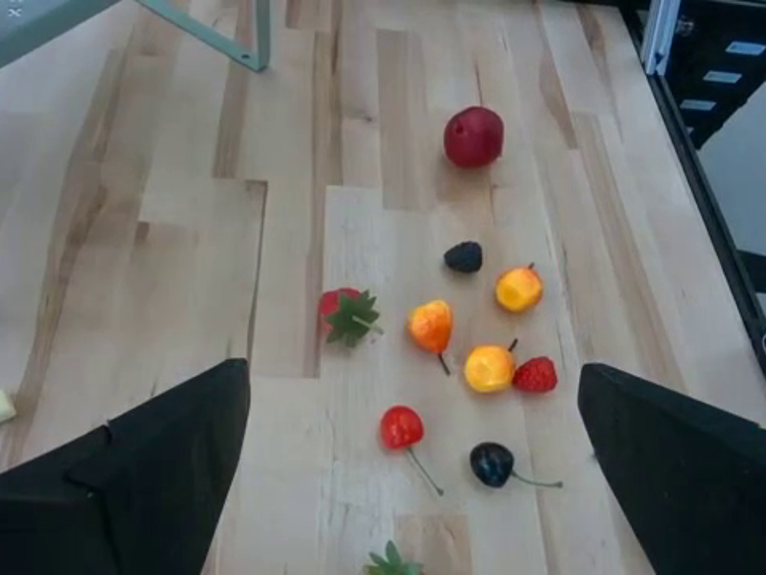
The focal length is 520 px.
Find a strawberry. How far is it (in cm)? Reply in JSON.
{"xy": [533, 380], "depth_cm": 32.6}
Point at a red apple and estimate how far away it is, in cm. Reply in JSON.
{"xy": [473, 133], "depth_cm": 39.0}
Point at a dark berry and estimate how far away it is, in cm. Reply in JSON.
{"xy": [463, 257], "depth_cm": 36.2}
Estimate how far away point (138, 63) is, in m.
0.432
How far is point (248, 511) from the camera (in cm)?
28.3
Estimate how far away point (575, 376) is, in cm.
34.8
